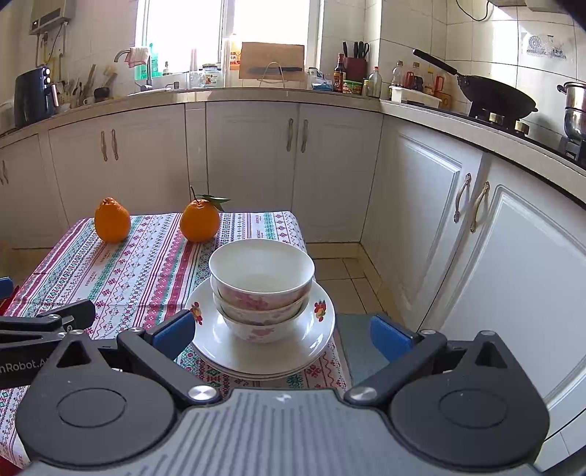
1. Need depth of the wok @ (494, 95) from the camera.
55.0 centimeters.
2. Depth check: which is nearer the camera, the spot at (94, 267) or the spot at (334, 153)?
The spot at (94, 267).
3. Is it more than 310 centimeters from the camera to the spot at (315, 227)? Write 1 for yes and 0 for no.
0
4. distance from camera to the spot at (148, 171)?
107.3 centimeters.
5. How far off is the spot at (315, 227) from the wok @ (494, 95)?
100.0 centimeters.
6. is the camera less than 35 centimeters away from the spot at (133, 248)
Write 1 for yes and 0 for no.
0
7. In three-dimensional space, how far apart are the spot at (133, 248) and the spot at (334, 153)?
93.4 centimeters.
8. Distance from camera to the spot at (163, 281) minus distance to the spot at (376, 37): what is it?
-62.2 centimeters.
